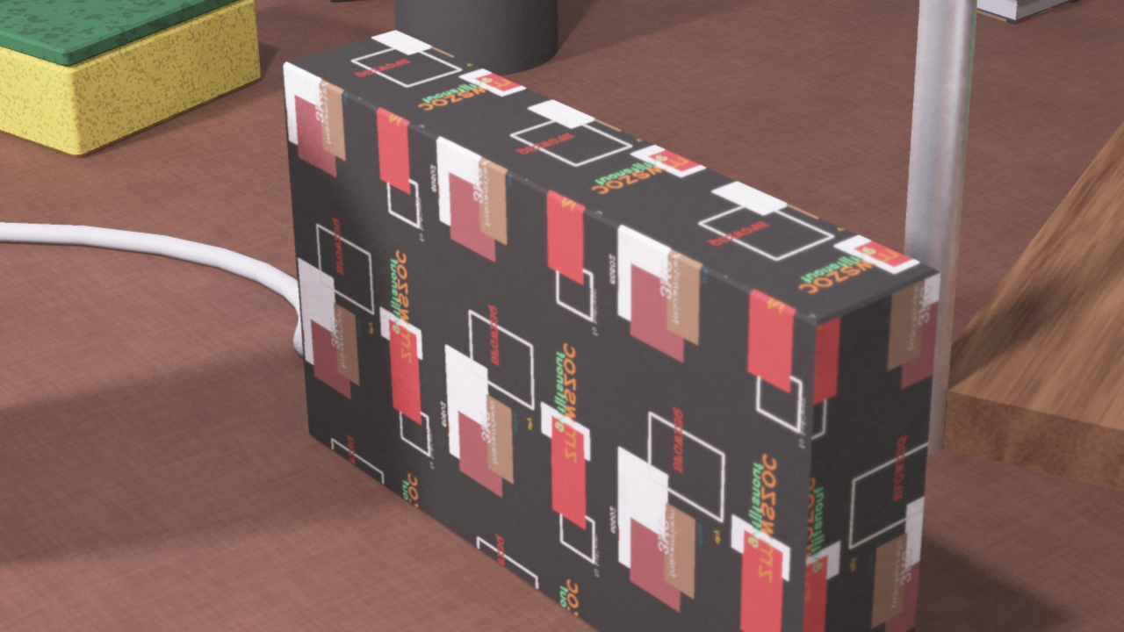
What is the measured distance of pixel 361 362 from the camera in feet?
1.81

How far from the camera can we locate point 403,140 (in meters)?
0.51

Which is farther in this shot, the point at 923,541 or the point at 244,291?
the point at 244,291

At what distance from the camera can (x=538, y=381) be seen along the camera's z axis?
1.621 ft

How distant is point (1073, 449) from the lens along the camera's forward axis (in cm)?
55.9

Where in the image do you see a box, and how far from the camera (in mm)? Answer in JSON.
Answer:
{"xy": [606, 353], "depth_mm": 471}

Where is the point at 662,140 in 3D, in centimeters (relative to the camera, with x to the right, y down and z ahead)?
(3.4, -5.9, 75.5)

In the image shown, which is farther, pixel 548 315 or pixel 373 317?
pixel 373 317

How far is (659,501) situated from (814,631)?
0.04 m

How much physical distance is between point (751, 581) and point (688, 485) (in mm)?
24

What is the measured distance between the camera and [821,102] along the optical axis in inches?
30.85

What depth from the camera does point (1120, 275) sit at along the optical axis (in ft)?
2.05

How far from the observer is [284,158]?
2.449 ft

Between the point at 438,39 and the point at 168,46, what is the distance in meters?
0.10

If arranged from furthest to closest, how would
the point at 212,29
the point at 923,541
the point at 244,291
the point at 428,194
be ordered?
the point at 212,29 > the point at 244,291 > the point at 923,541 > the point at 428,194

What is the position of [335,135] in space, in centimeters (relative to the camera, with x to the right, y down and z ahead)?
(-5.3, -4.2, 52.9)

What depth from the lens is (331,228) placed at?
54.4 cm

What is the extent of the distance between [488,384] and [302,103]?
0.08 m
